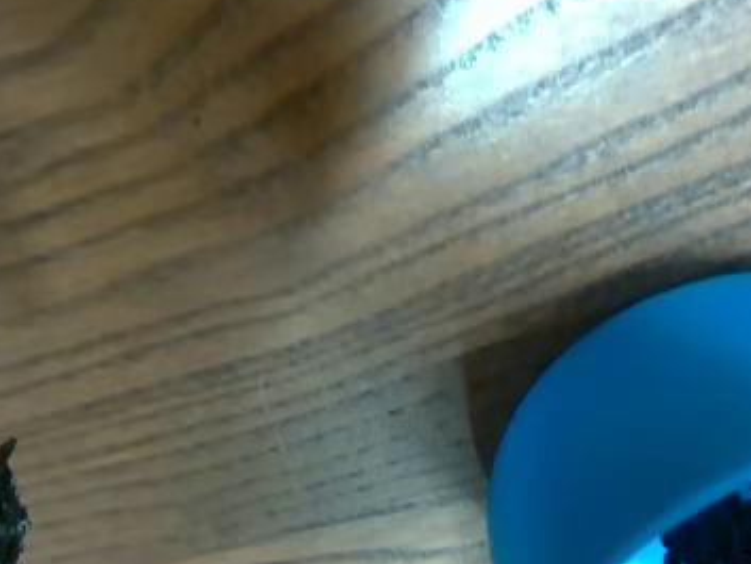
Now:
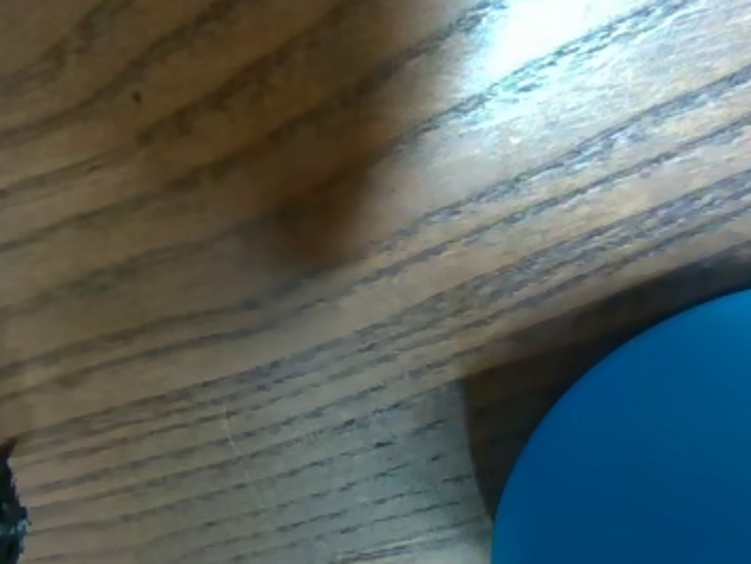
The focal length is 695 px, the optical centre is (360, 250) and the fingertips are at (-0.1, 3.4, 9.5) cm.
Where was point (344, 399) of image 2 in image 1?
[363, 372]
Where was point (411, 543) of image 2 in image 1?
[419, 500]
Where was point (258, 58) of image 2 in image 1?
[297, 89]
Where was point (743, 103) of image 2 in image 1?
[692, 125]
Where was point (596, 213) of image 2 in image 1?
[573, 216]
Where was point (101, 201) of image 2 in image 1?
[164, 205]
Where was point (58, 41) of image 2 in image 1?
[135, 78]
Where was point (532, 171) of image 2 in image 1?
[520, 181]
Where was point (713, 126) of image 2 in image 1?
[668, 144]
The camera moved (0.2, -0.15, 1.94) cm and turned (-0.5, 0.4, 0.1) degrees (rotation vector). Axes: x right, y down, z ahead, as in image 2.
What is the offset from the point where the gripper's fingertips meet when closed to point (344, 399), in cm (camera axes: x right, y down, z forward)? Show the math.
Same point in image 1: (363, 372)
Lens distortion: small
With the camera's turn undone = (363, 372) rotated by (0.5, -0.4, -0.1) degrees = (358, 366)
Shift in y = 366 − 399 = -33 px
Pixels from centre = 366 − 250 = 116 px
Depth = (focal length × move down − pixels from centre × move ahead) ÷ shift = (695 × (-0.15) − 116 × 1.94) ÷ (-33) = (-104.25 − 225.04) ÷ (-33) = -329.29 ÷ (-33) = 10.0 cm
Right of the camera = (x − centre x) × depth ÷ focal length = (344 − 360) × 10.0 ÷ 695 = -0.2 cm
Down from the camera = (y − centre y) × depth ÷ focal length = (399 − 250) × 10.0 ÷ 695 = 2.1 cm
From the fingertips = (right, down, depth) − fingertips = (-0.2, 2.1, 10.0) − (-0.1, 3.4, 9.5) = (-0.1, -1.3, 0.5) cm
Is that point where the fingertips would close? maybe
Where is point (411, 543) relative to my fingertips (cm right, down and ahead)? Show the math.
Same point in image 1: (419, 500)
Lens distortion: small
With the camera's turn undone = (419, 500) rotated by (0.5, -0.4, -0.1) degrees = (414, 493)
Shift in y = 493 − 543 = -50 px
Pixels from centre = 493 − 250 = 243 px
Depth = (focal length × move down − pixels from centre × move ahead) ÷ shift = (695 × (-0.15) − 243 × 1.94) ÷ (-50) = (-104.25 − 471.42) ÷ (-50) = -575.67 ÷ (-50) = 11.5 cm
Right of the camera = (x − centre x) × depth ÷ focal length = (411 − 360) × 11.5 ÷ 695 = 0.8 cm
Down from the camera = (y − centre y) × depth ÷ focal length = (543 − 250) × 11.5 ÷ 695 = 4.8 cm
From the fingertips = (right, down, depth) − fingertips = (0.8, 4.8, 11.5) − (-0.1, 3.4, 9.5) = (0.9, 1.4, 2.0) cm
Is that point where the fingertips would close? no
